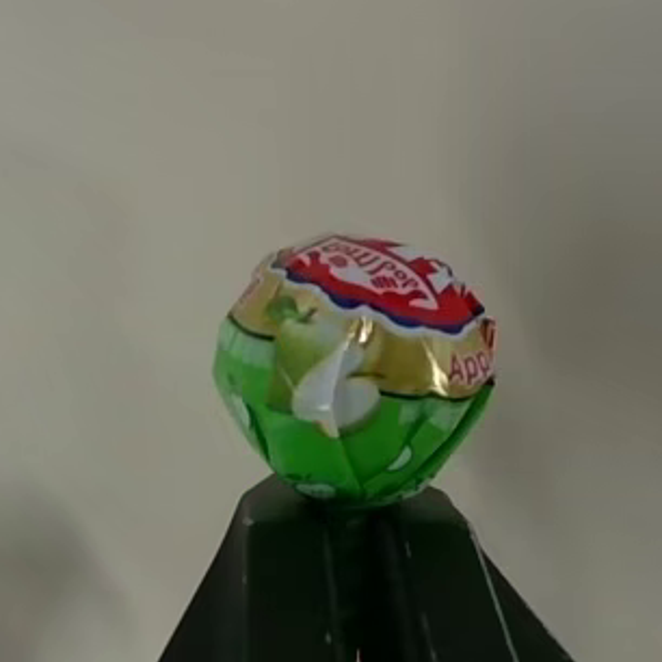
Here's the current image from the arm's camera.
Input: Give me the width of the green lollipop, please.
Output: 0.9 inches
